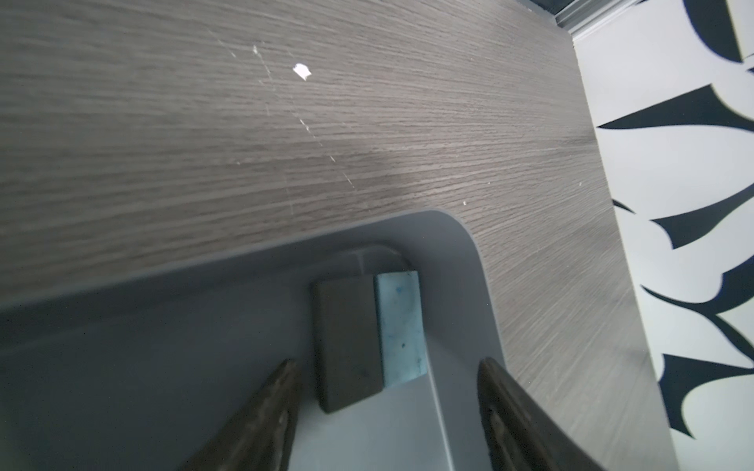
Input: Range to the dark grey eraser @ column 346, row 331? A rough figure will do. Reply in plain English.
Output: It's about 10 cm away.
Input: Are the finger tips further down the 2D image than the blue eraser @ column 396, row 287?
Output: Yes.
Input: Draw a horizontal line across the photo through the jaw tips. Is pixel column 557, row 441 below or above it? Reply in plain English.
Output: Pixel column 557, row 441 appears below the jaw tips in the photo.
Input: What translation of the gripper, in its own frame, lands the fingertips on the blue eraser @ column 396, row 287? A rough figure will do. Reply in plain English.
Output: Head 1 cm to the right, 1 cm up and 3 cm forward.
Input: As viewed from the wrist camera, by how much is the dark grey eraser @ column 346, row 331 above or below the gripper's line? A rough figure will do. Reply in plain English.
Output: Offset is 1 cm up.
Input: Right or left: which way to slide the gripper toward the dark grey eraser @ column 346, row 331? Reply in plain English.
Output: Left for the dark grey eraser @ column 346, row 331.
